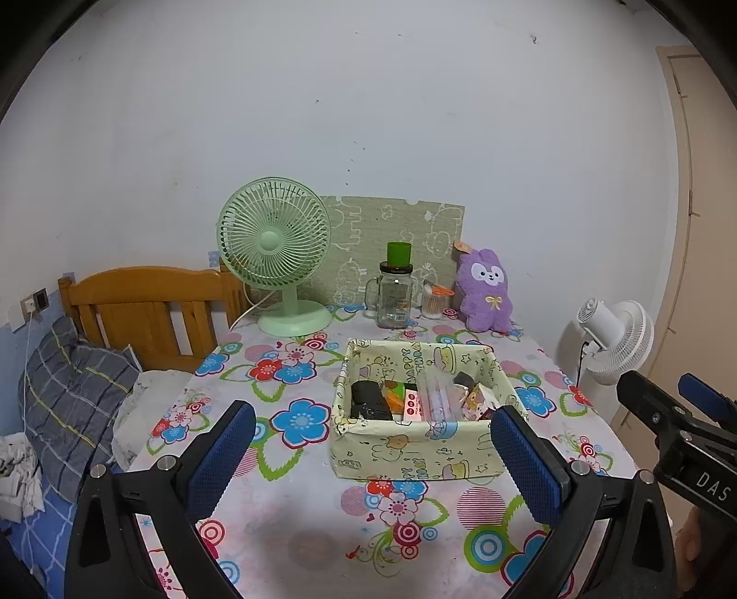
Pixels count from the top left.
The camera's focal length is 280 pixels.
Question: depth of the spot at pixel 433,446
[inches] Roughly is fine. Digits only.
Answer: 10

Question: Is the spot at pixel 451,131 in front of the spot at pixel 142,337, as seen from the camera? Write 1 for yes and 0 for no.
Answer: 1

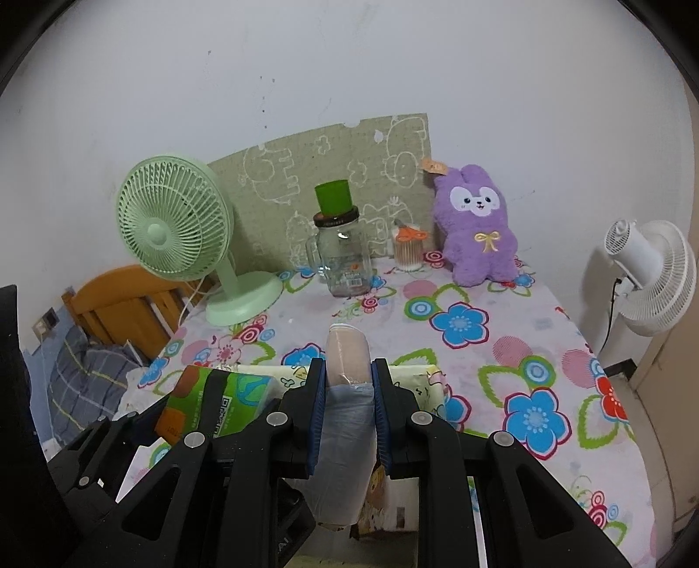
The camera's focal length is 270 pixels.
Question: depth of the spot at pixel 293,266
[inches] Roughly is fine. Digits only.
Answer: 23

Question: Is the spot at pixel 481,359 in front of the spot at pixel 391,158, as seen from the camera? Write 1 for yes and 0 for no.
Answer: 1

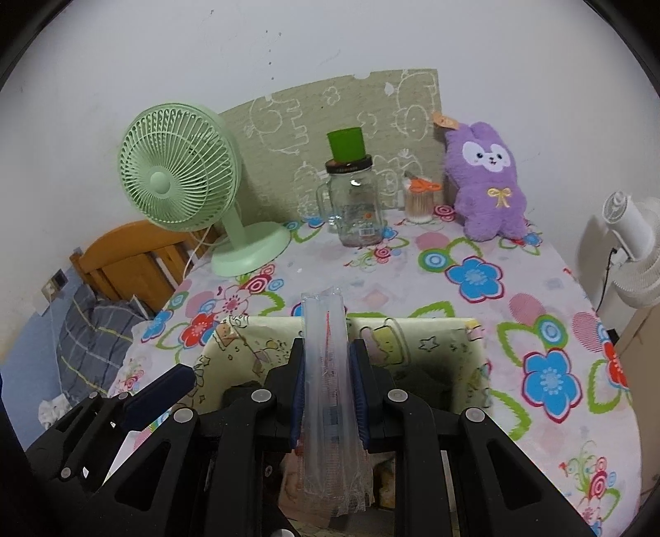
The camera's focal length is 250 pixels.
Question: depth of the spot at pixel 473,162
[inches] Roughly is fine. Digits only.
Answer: 13

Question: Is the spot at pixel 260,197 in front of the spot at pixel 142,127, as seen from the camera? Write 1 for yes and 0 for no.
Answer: 0

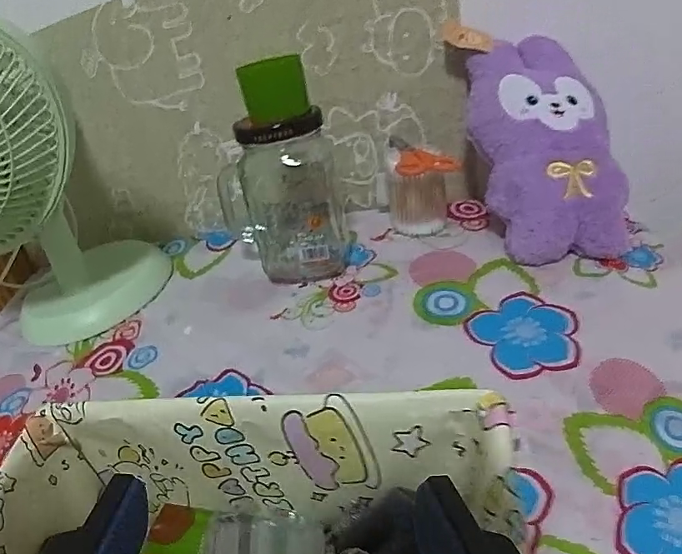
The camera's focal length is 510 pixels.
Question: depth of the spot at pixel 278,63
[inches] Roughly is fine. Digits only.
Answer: 14

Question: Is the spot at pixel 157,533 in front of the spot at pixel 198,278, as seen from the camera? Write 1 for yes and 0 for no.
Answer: 1

